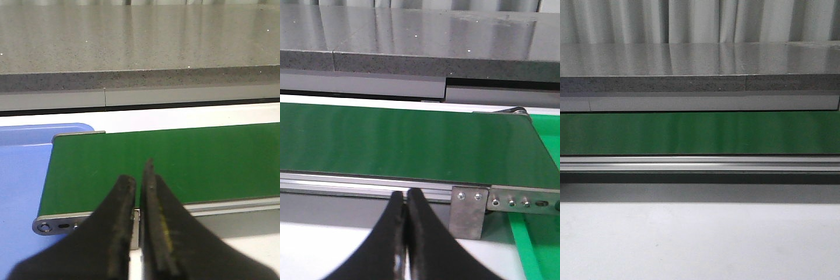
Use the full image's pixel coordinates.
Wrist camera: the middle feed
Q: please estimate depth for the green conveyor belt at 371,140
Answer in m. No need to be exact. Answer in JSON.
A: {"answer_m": 0.34}
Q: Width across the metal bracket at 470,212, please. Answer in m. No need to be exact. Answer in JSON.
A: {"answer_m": 0.03}
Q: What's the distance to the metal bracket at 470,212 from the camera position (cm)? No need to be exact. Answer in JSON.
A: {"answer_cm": 29}
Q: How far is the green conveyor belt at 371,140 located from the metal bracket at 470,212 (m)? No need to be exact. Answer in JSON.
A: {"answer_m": 0.14}
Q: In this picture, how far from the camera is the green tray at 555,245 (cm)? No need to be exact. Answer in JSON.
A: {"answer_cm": 30}
